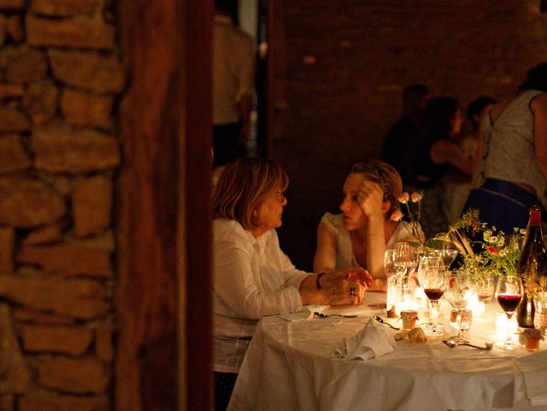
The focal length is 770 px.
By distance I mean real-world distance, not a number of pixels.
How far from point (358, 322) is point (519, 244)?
73 cm

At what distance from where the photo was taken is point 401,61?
666cm

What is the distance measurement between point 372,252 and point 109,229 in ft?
5.79

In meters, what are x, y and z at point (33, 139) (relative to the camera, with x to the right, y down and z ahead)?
(-0.52, -0.14, 1.68)

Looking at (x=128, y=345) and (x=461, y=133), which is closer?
(x=128, y=345)

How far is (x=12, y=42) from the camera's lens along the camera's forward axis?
1.70m

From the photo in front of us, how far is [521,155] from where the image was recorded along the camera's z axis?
13.4 feet

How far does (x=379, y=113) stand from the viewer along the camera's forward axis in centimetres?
670

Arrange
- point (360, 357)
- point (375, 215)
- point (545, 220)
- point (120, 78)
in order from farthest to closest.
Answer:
point (545, 220) > point (375, 215) > point (360, 357) > point (120, 78)

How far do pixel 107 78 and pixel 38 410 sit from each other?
0.75 metres

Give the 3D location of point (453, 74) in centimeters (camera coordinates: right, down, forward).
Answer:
(157, -113, 668)

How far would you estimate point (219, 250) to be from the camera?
2.81 m

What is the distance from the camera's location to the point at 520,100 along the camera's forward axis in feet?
13.2

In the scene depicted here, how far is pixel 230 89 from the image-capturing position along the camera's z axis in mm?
5543

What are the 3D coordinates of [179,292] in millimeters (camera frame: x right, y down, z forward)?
(-209, 192, 1700)

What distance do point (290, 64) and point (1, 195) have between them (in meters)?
5.11

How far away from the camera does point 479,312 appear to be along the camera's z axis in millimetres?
2695

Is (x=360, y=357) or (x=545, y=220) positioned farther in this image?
(x=545, y=220)

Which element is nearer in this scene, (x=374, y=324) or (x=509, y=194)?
(x=374, y=324)

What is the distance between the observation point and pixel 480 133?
4430 millimetres

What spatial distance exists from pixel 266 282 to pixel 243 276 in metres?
0.24

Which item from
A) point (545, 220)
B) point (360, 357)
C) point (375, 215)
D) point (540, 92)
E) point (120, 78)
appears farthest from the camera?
point (545, 220)

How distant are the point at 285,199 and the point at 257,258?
274 mm
